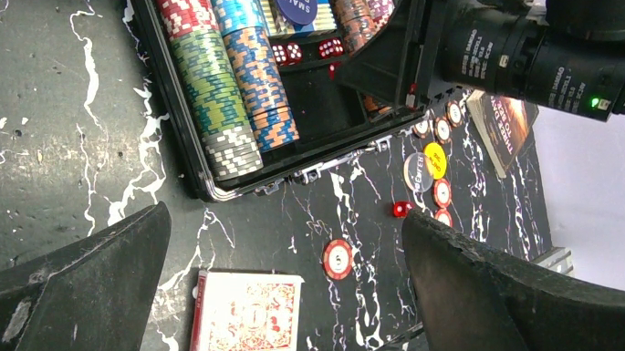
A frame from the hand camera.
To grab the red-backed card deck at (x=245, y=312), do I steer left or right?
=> left
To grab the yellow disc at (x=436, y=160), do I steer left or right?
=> right
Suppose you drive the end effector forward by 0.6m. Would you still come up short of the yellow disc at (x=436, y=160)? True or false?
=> false
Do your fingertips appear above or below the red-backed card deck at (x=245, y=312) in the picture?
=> above
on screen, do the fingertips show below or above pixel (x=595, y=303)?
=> above
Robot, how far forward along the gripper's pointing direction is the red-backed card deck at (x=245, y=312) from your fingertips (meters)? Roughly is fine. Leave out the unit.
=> 0.03
